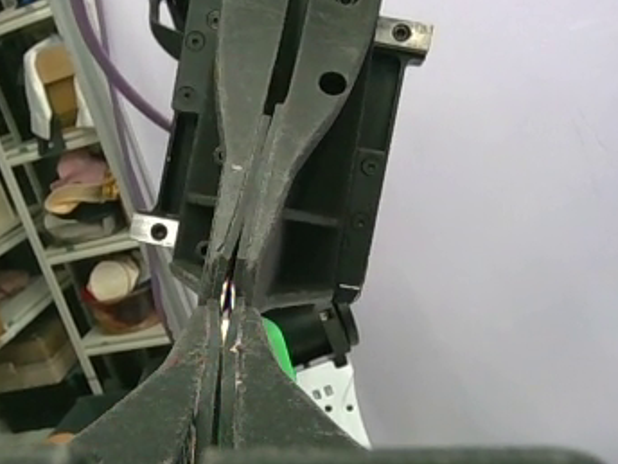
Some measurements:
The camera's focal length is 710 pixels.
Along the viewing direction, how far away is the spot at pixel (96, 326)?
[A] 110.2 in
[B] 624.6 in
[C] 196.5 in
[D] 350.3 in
[A] 110.2 in
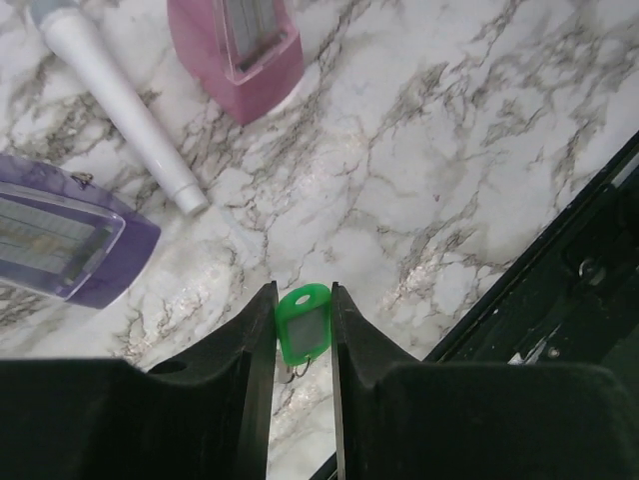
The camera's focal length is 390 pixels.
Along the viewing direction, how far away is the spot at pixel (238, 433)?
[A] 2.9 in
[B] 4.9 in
[A] 2.9 in
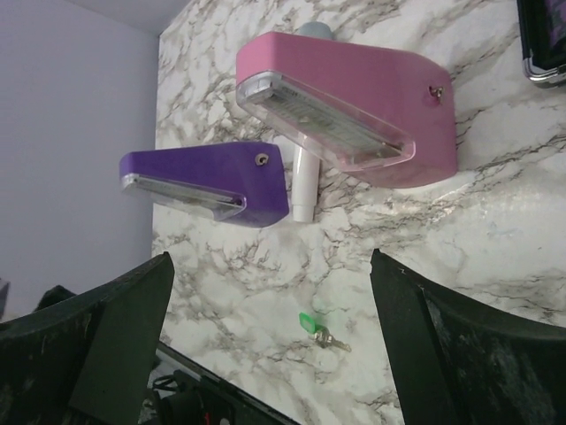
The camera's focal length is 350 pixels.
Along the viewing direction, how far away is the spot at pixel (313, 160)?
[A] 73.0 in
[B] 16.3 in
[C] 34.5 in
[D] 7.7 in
[B] 16.3 in
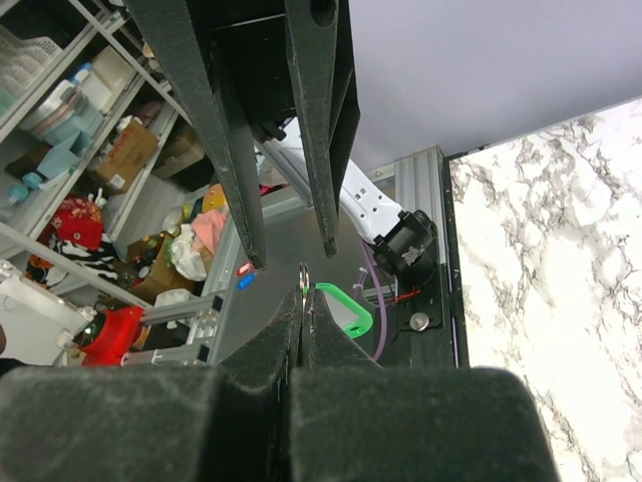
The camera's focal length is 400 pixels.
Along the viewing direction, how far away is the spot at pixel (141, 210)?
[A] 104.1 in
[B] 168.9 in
[A] 104.1 in
